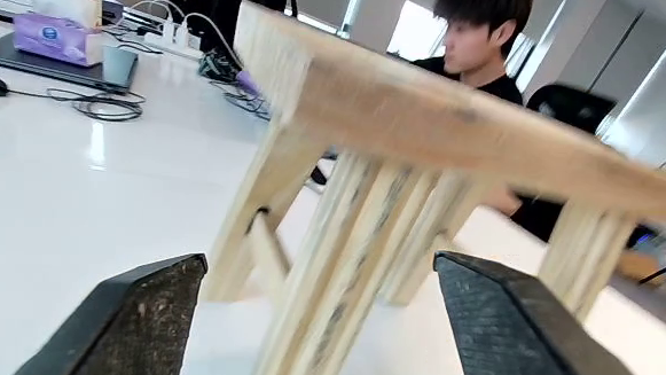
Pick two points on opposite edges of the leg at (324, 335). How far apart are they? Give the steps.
Physical size: about 3.4 cm
Endpoints: (278, 316), (349, 346)
Size in the image = sqrt((349 - 278)^2 + (346 - 316)^2) = 77 px
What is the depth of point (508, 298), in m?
0.07
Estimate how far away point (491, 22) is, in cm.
85.4
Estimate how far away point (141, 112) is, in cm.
63.7
